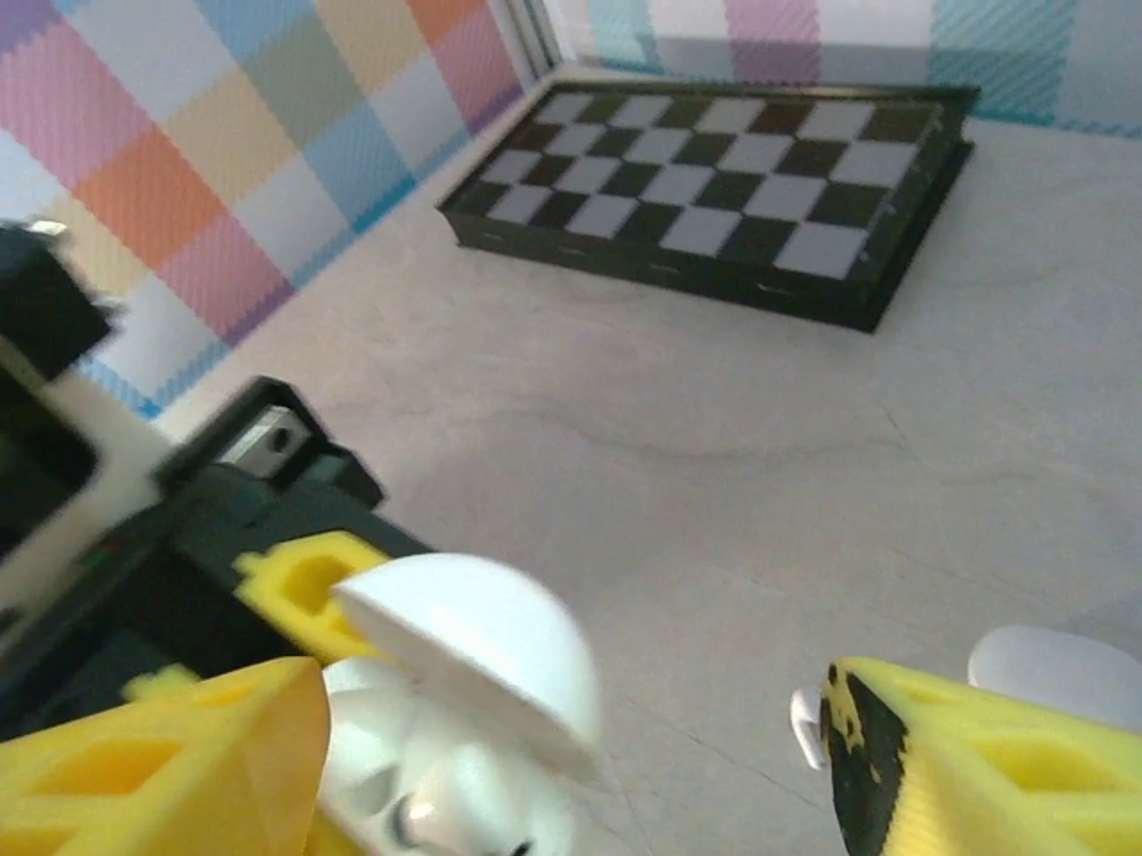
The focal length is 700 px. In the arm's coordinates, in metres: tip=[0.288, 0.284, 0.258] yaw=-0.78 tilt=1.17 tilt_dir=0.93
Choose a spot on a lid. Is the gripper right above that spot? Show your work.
Lid: pixel (482, 651)
Where the gripper would land: (573, 694)
Gap right in the image ~ -0.008 m
Gap up in the image ~ 0.003 m
Image right, in the arm's axes = (cos(yaw), sin(yaw)) = (cos(-0.78), sin(-0.78)) = (0.711, -0.703)
Image up, in the arm's axes = (-sin(yaw), cos(yaw)) = (0.703, 0.711)
Move = gap right * image right + gap up * image up = -0.008 * (0.711, -0.703) + 0.003 * (0.703, 0.711) = (-0.004, 0.008) m
New position = tip + move = (0.288, 0.284) + (-0.004, 0.008) = (0.284, 0.292) m
Distance to move = sqrt((-0.004)**2 + 0.008**2) = 0.009 m
Lined up (within 0.02 m)? 0.009 < 0.02, so yes
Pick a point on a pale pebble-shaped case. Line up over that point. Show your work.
Pale pebble-shaped case: pixel (1053, 669)
Where the gripper would land: (573, 694)
Gap right in the image ~ 0.121 m
Gap up in the image ~ 0.065 m
Image right, in the arm's axes = (cos(yaw), sin(yaw)) = (cos(-0.78), sin(-0.78)) = (0.711, -0.703)
Image up, in the arm's axes = (-sin(yaw), cos(yaw)) = (0.703, 0.711)
Move = gap right * image right + gap up * image up = 0.121 * (0.711, -0.703) + 0.065 * (0.703, 0.711) = (0.132, -0.039) m
New position = tip + move = (0.288, 0.284) + (0.132, -0.039) = (0.420, 0.245) m
Distance to move = sqrt(0.132**2 + (-0.039)**2) = 0.138 m
Lined up before the move (within 0.02 m)? 0.138 >= 0.02, so no
